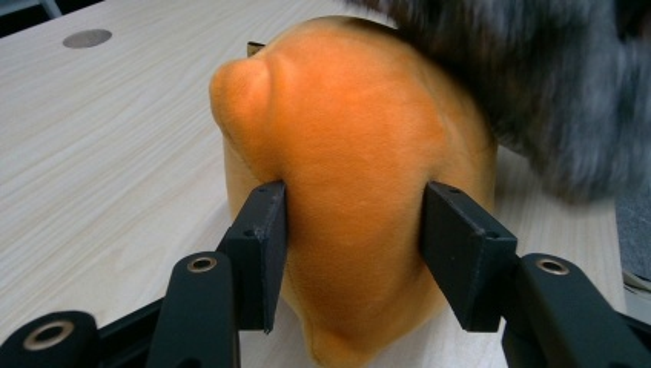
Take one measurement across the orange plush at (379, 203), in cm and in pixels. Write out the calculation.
Physical size ≈ 10.7 cm
Edges: (285, 33), (438, 310)
Apparent size = √((438 − 285)² + (310 − 33)²) = 316 px
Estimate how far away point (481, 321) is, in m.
0.075
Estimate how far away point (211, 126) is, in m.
0.267
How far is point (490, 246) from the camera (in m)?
0.069
